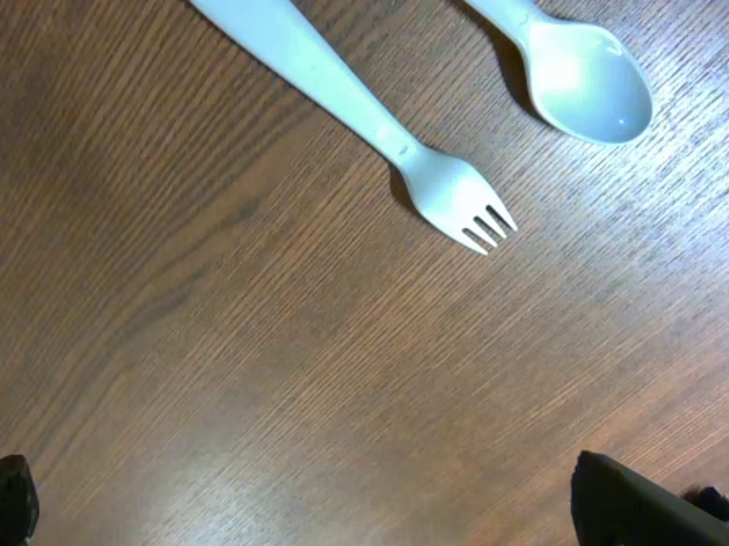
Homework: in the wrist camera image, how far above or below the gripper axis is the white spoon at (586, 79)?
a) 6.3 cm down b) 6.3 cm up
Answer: b
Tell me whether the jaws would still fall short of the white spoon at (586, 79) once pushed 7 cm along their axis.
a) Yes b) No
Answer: a
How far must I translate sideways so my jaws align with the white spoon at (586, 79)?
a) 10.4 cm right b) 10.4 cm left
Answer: a
